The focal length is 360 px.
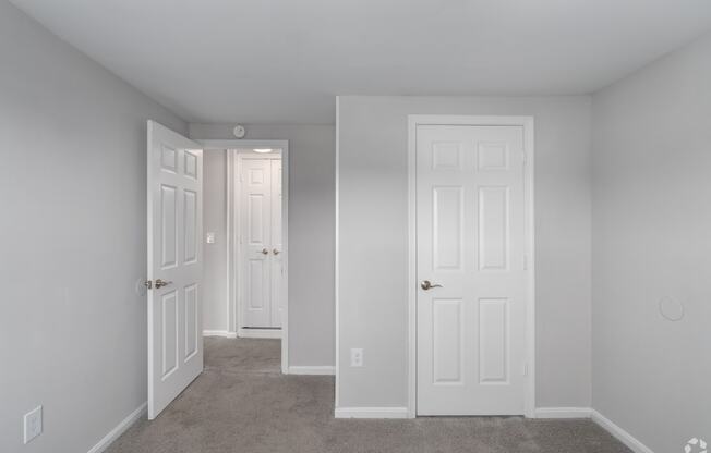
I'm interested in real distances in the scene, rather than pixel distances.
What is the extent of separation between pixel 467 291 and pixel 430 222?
556 millimetres

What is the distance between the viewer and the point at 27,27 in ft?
5.38

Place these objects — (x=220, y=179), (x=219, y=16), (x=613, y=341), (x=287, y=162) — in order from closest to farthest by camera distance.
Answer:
(x=219, y=16)
(x=613, y=341)
(x=287, y=162)
(x=220, y=179)

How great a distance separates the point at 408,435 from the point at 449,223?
1433 millimetres

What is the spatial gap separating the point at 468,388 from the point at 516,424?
1.23ft

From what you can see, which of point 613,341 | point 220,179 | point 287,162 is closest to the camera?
point 613,341

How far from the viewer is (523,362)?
2576 mm

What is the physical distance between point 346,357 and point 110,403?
58.7 inches

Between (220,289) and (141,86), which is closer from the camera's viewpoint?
(141,86)

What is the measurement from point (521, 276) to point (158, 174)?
8.76ft

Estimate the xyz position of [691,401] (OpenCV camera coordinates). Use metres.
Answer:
(1.70, 0.89, 1.84)

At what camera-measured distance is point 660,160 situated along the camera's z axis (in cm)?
201

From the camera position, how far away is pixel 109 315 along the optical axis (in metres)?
2.21

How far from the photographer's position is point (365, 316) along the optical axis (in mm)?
2570

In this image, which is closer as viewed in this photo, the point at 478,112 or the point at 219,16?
the point at 219,16

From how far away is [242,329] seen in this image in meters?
4.45

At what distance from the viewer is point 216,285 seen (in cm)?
448

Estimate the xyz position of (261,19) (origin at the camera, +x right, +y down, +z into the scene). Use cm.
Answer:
(-42, -93, 162)

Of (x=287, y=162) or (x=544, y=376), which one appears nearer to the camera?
(x=544, y=376)

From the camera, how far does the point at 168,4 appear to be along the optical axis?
4.97 feet

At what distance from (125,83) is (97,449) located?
2265mm

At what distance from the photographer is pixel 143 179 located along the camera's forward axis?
8.51 feet

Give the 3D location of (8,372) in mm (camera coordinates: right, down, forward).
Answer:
(-1490, 629, 1557)
